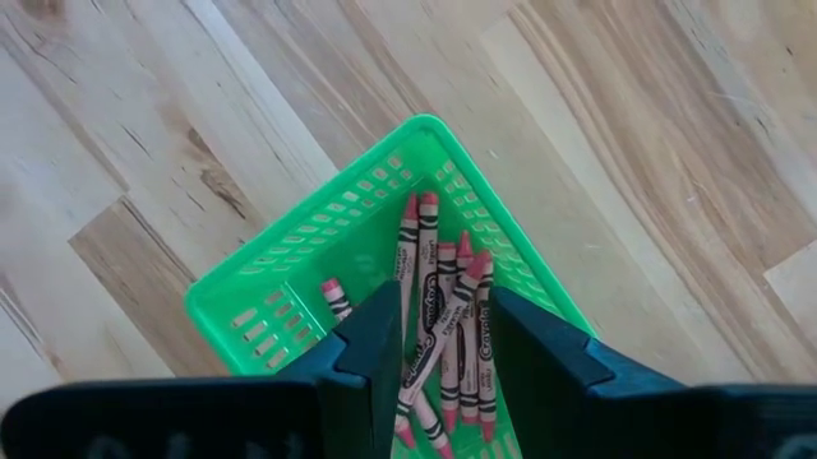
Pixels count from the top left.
[INFO] sideways move to the green plastic bin located at (259, 311): 8 cm left
[INFO] the crayon located at (447, 249) forward distance from tips along the tool axis: 8 cm
[INFO] range to the green plastic bin located at (259, 311): 17 cm
